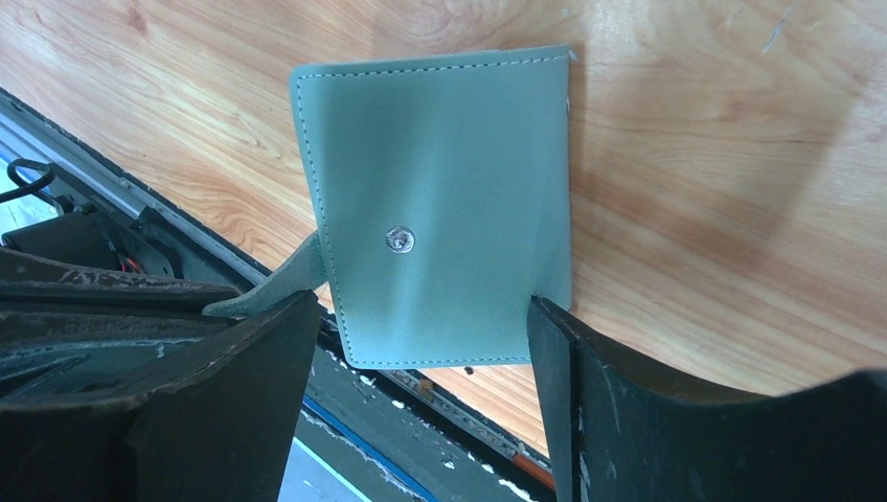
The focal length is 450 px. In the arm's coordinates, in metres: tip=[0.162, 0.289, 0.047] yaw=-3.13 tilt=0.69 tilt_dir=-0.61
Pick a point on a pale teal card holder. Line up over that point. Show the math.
Pale teal card holder: pixel (439, 209)
Going straight down, the gripper lands at: (421, 302)
Offset right in the picture ≈ 0.004 m
Offset up in the picture ≈ 0.033 m
Picture right, in the arm's axes = (cos(yaw), sin(yaw)) = (cos(-3.13), sin(-3.13)) = (-1.000, -0.012)
Picture up, in the arm's axes = (-sin(yaw), cos(yaw)) = (0.012, -1.000)
Move = offset right · picture right + offset up · picture up = 0.004 · (-1.000, -0.012) + 0.033 · (0.012, -1.000) = (-0.004, -0.033) m
Target = tip + move = (0.162, 0.289) + (-0.004, -0.033) = (0.158, 0.256) m
Distance to move = √((-0.004)² + (-0.033)²) = 0.033 m
Lined up before the move (within 0.02 m)? 0.033 ≥ 0.02, so no
